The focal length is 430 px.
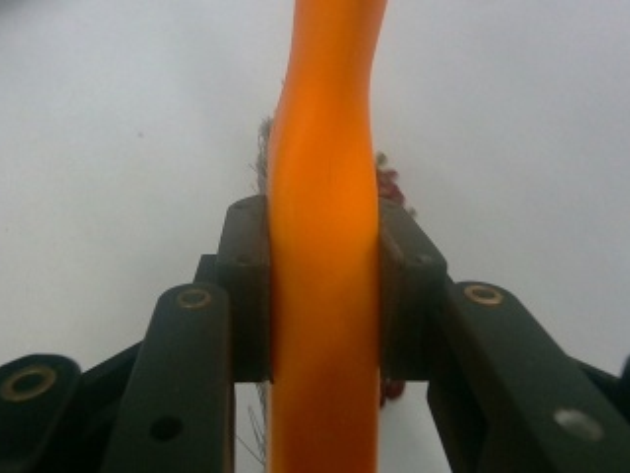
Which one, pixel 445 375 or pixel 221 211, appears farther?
pixel 221 211

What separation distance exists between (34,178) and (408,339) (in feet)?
0.712

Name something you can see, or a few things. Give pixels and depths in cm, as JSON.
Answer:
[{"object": "orange handle", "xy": [327, 259], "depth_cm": 8.1}]

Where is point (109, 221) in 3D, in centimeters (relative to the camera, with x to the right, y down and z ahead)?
(-10.3, -0.7, 20.5)

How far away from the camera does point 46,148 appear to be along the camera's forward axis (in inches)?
8.47

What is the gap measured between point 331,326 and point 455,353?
0.92 inches

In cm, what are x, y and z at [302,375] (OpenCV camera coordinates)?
(-0.3, 2.7, 8.4)

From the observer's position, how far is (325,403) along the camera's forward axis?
85 mm

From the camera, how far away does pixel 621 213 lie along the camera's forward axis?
18.4 cm

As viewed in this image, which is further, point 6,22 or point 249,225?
point 6,22

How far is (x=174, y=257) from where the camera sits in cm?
19.9

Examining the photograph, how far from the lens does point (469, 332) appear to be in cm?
6.8

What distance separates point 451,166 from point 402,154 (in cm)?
2.2

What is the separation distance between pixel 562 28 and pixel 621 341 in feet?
0.446

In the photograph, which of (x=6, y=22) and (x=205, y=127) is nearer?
(x=205, y=127)

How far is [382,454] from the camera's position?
6.97 inches

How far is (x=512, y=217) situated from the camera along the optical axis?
188mm

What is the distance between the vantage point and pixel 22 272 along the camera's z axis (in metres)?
0.205
